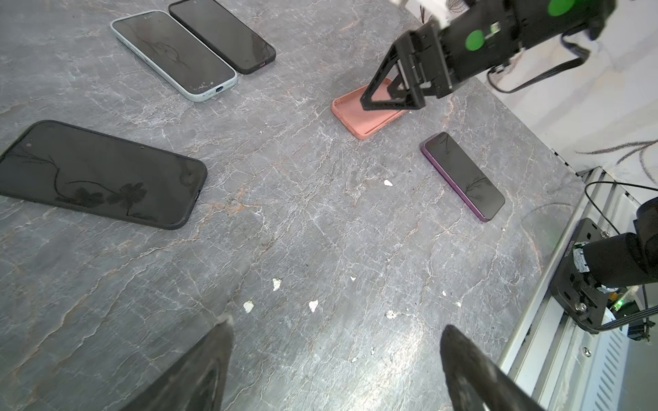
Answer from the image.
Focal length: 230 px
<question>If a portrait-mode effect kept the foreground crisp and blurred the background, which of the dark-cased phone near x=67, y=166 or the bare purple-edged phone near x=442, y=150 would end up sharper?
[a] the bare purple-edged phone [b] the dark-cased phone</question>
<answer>b</answer>
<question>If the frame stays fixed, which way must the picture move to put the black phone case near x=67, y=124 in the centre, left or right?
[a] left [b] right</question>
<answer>b</answer>
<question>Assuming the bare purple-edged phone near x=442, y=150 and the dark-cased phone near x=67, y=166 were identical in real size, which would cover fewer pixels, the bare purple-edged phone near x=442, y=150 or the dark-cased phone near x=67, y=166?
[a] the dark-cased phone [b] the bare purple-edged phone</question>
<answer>b</answer>
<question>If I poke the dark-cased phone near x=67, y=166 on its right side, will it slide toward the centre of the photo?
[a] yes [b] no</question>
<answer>b</answer>
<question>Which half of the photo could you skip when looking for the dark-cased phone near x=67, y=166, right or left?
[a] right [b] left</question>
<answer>a</answer>
